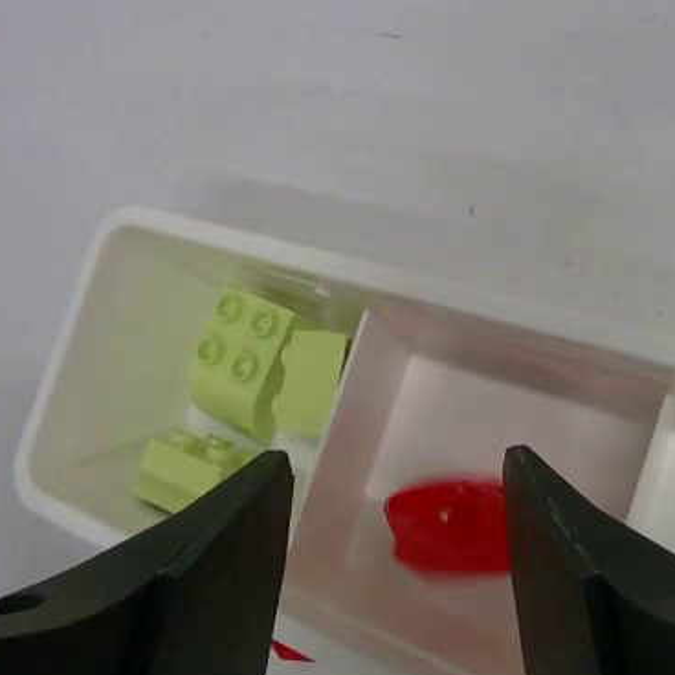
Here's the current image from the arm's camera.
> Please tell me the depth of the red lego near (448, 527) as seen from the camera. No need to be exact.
about 8 inches
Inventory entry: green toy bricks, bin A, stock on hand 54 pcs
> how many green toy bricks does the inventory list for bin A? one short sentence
The inventory lists 54 pcs of green toy bricks in bin A.
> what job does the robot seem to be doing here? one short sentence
It seems to be sorting toy pieces by colour into a divided white tray.
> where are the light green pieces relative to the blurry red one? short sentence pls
The light green pieces are in the compartment next to the one with the blurry red piece, across a divider.
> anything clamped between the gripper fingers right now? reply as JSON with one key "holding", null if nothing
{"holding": null}
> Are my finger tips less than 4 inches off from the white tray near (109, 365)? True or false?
false
